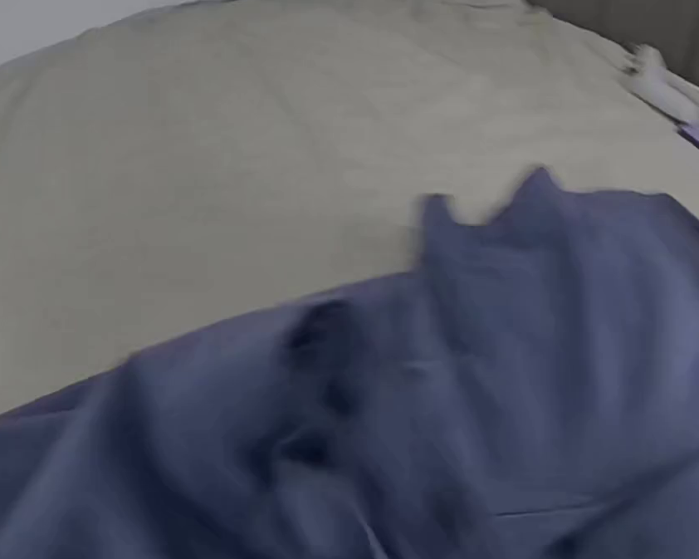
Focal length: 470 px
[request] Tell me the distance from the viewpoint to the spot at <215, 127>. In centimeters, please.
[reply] 31.9 centimeters
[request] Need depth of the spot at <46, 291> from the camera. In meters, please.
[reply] 0.194 meters
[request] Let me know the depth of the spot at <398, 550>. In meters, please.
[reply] 0.103 meters
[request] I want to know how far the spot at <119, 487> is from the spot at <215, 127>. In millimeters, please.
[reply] 266 millimeters
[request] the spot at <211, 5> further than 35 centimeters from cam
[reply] yes
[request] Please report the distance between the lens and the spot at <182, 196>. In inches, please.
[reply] 9.9 inches
